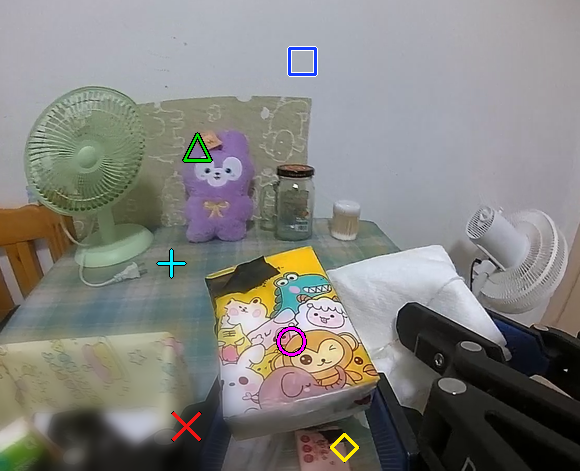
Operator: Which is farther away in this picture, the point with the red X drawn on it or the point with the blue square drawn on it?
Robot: point with the blue square drawn on it
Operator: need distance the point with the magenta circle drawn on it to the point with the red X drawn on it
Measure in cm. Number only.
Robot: 4.4
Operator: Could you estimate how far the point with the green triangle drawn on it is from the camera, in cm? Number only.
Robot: 61.3
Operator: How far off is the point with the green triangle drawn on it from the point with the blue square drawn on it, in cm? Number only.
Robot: 28.4
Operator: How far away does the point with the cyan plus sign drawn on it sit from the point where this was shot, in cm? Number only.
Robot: 53.5
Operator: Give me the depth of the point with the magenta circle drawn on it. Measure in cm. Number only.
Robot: 10.2
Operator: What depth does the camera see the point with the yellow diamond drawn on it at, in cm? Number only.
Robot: 22.4
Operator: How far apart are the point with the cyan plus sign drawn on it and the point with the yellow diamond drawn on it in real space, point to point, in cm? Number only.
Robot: 42.3
